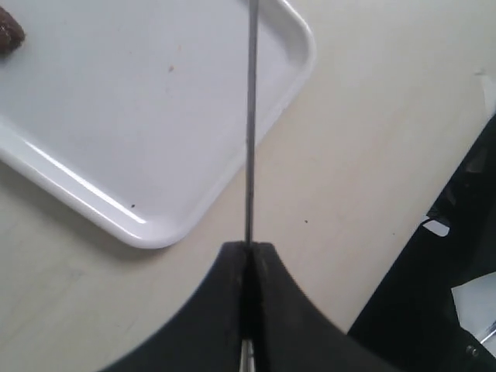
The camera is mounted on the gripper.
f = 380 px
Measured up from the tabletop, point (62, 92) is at 0 cm.
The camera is 25 cm above the tabletop.
